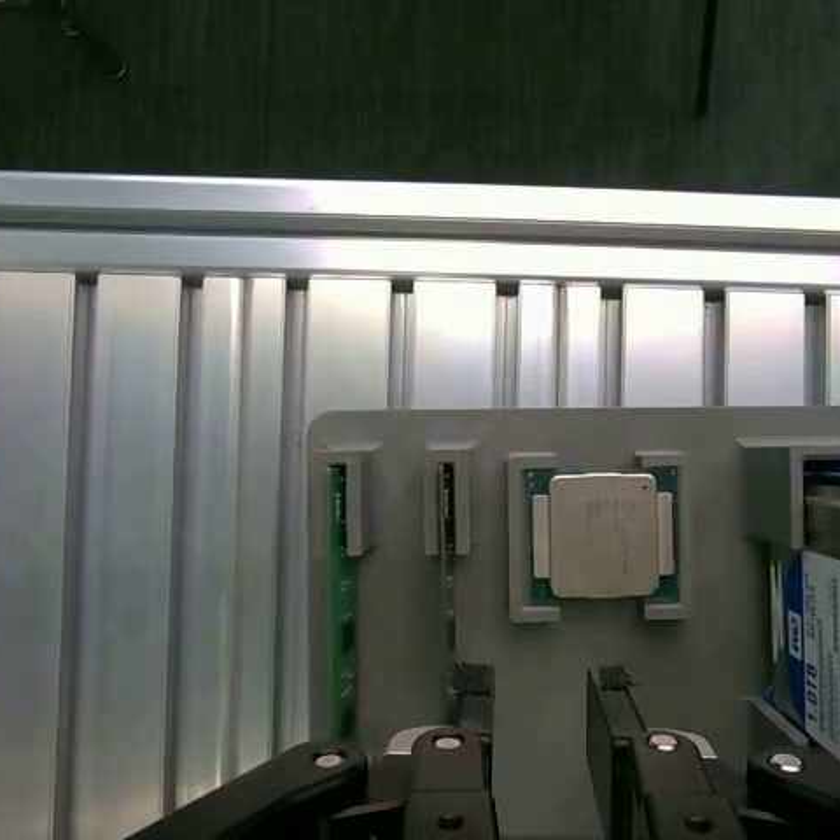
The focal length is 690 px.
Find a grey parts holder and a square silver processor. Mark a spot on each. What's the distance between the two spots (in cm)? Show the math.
Grey parts holder: pixel (693, 648), depth ≈ 25.2 cm
Square silver processor: pixel (601, 511), depth ≈ 23.9 cm
Offset across the image ≈ 6.3 cm
Depth offset = 25.2 - 23.9 = 1.3 cm
Distance = sqrt(offset across the image^2 + depth offset^2) = sqrt(6.3^2 + 1.3^2) = 6.4 cm
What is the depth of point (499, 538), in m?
0.25
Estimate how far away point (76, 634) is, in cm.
25.3
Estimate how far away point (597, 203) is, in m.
0.27
